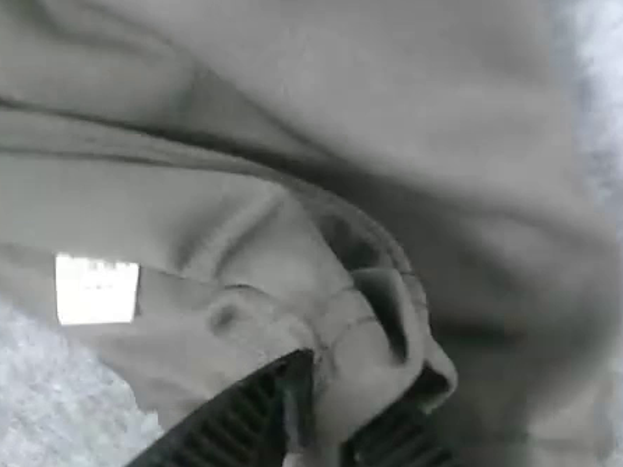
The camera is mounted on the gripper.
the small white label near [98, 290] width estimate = 20 millimeters
